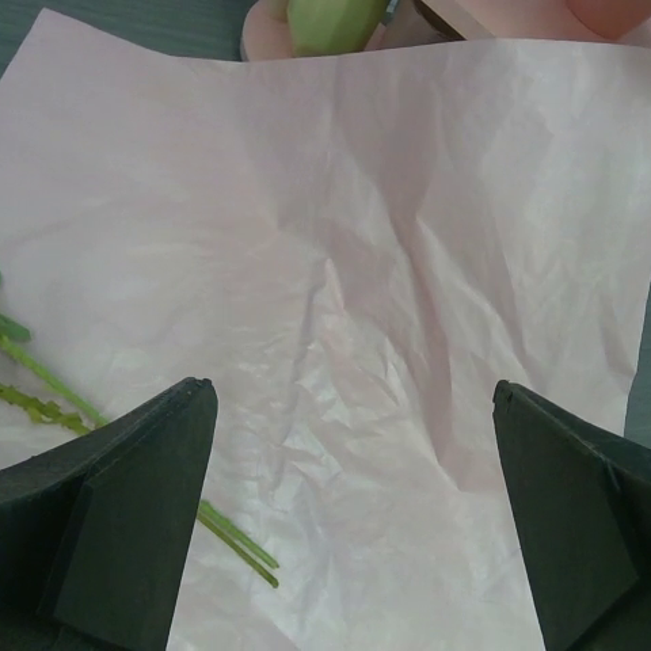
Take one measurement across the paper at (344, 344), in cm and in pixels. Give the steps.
Actual size ≈ 41.5 cm
Opposite edges: (32, 326), (637, 362)
Size in pixels = √((637 - 32)² + (362 - 326)²) = 606 px
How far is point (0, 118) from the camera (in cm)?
39.2
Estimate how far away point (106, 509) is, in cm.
8.6
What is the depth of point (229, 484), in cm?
35.5
